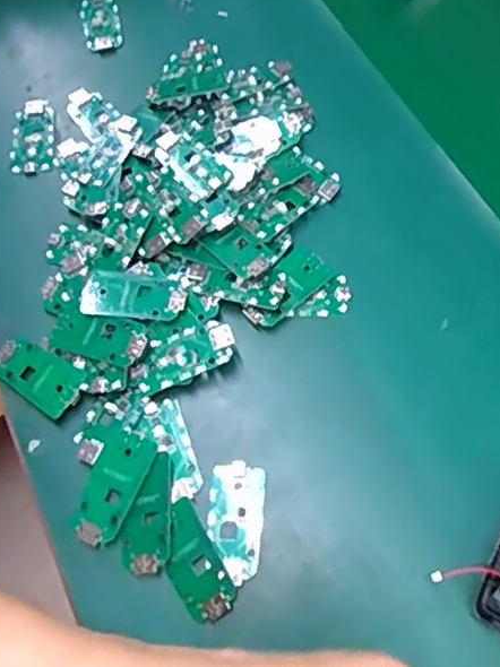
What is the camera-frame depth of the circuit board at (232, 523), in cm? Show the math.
Opposite edges: (246, 463), (233, 584)
Physical span across the view ≈ 7.0 cm
Span in the image = √((246 − 233)² + (584 − 463)²) = 122 px
Focal length ≈ 650 px
Distance = focal length × physical span ÷ span in the image = 650 × 7.0 ÷ 122 = 37.3 cm
